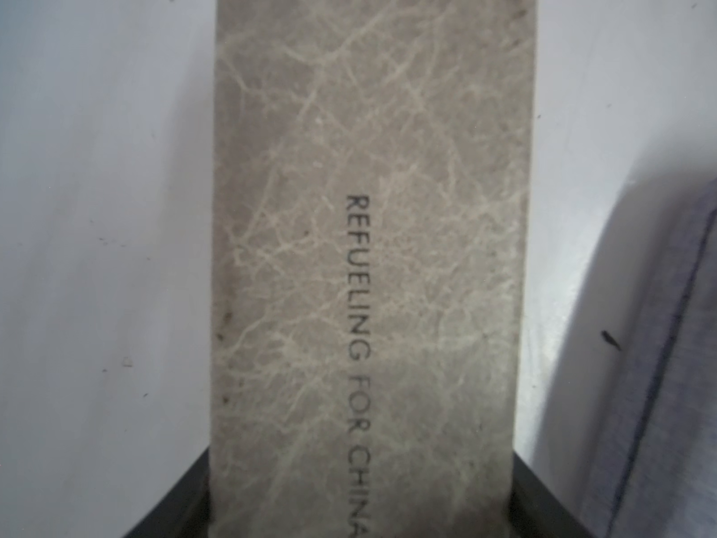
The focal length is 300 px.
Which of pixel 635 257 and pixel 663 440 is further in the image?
pixel 635 257

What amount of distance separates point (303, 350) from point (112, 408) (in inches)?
4.79

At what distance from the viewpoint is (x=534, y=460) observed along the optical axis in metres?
0.12

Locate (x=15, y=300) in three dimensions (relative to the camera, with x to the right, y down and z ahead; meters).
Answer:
(-0.150, 0.013, 0.131)

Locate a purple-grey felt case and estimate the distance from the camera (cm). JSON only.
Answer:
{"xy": [698, 350], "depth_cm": 8.9}

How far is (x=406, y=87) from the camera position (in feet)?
0.20

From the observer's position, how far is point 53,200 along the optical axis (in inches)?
5.01

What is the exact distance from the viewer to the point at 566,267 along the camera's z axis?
0.11 meters

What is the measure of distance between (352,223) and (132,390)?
0.13m

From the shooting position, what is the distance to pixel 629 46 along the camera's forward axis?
10.8cm

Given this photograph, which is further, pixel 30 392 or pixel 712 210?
pixel 30 392

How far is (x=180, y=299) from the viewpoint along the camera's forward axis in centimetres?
12.6

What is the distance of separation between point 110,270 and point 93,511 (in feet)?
0.33

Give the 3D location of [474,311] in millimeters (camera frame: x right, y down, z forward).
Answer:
(25, 8, 65)

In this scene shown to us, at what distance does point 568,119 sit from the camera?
111 millimetres

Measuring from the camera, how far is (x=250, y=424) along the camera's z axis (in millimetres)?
66

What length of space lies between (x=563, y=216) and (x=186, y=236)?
0.487 feet

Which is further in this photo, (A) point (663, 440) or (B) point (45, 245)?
(B) point (45, 245)
